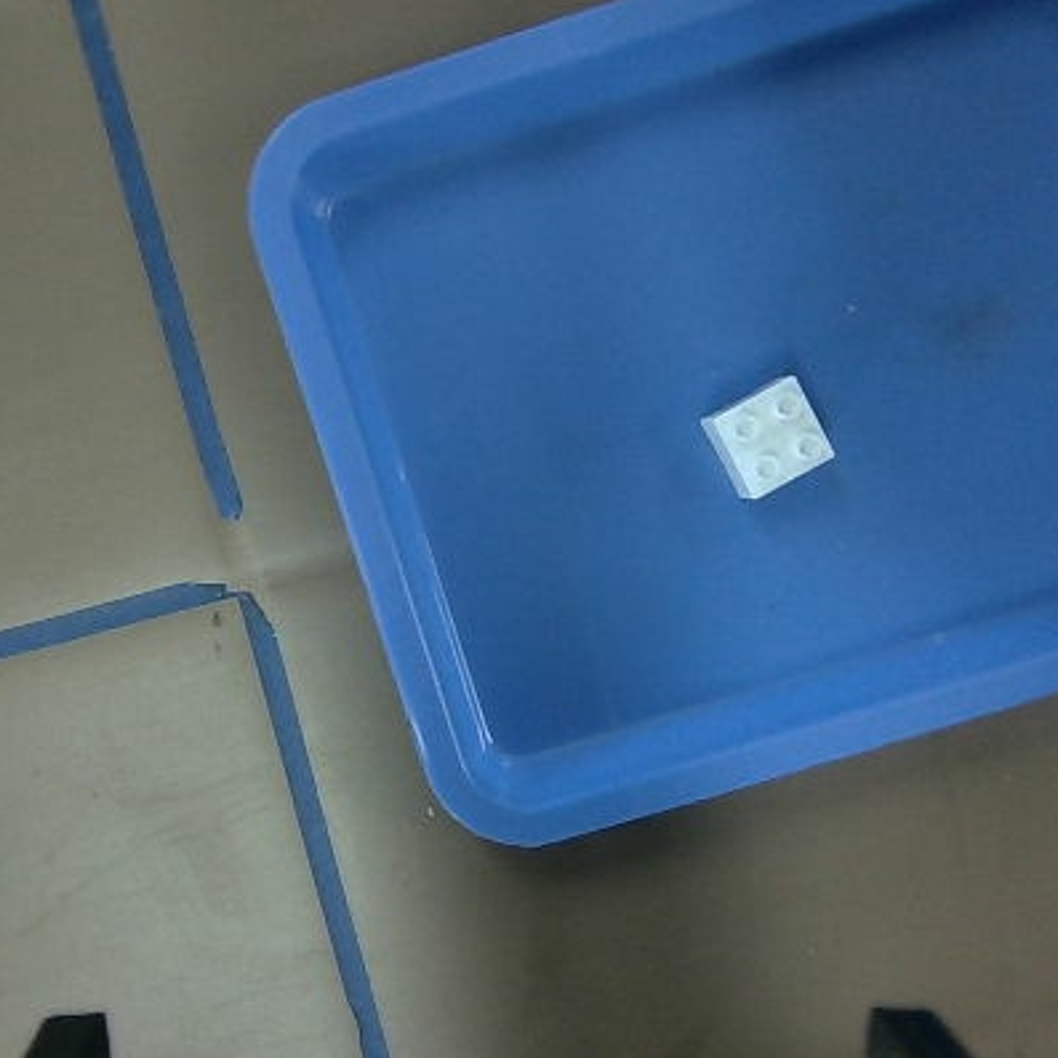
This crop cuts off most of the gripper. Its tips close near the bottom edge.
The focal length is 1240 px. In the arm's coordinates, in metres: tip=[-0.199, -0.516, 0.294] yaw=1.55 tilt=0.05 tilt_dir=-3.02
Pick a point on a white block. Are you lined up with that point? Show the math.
White block: at (768, 441)
Where the gripper would land: (447, 696)
Offset right in the picture ≈ 0.114 m
Offset up in the picture ≈ 0.086 m
Picture right, in the arm's axes = (cos(yaw), sin(yaw)) = (cos(1.55), sin(1.55)) = (0.021, 1.000)
Picture up, in the arm's axes = (-sin(yaw), cos(yaw)) = (-1.000, 0.021)
Move = offset right * picture right + offset up * picture up = 0.114 * (0.021, 1.000) + 0.086 * (-1.000, 0.021) = (-0.084, 0.116) m
Target = tip + move = (-0.199, -0.516) + (-0.084, 0.116) = (-0.283, -0.400) m
Distance to move = sqrt((-0.084)^2 + 0.116^2) = 0.143 m
Lined up (within 0.02 m)? 0.143 >= 0.02, so no
